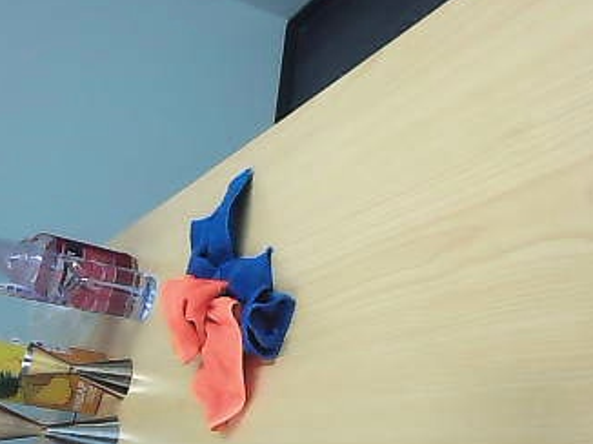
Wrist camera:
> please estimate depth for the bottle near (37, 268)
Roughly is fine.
97 cm
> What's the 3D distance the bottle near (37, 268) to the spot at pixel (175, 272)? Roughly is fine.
16 cm
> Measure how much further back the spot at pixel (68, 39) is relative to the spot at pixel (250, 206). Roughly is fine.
128 cm
